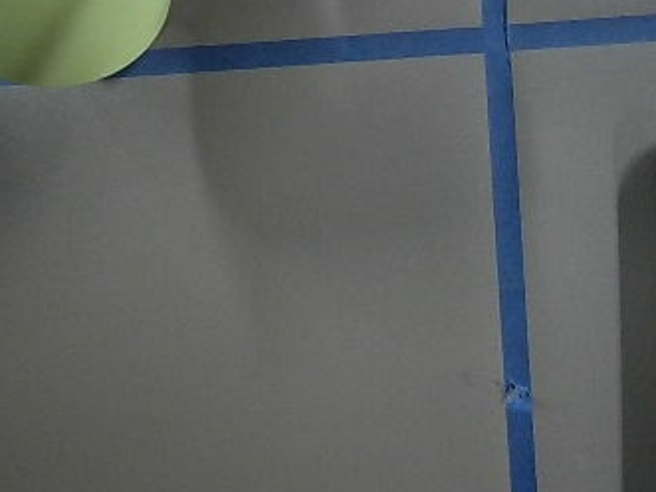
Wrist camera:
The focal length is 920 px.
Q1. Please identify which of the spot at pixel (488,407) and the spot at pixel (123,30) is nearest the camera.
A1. The spot at pixel (123,30)

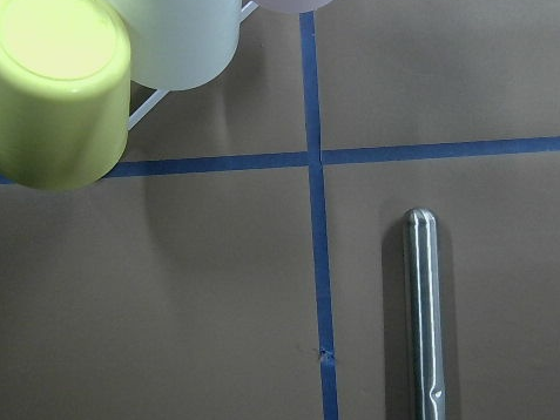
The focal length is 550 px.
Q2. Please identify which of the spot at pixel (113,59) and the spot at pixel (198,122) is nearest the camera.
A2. The spot at pixel (113,59)

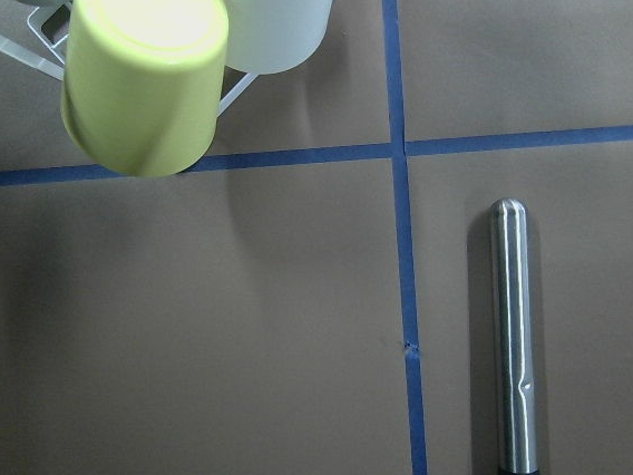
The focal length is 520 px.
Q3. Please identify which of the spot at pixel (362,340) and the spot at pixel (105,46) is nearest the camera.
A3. The spot at pixel (105,46)

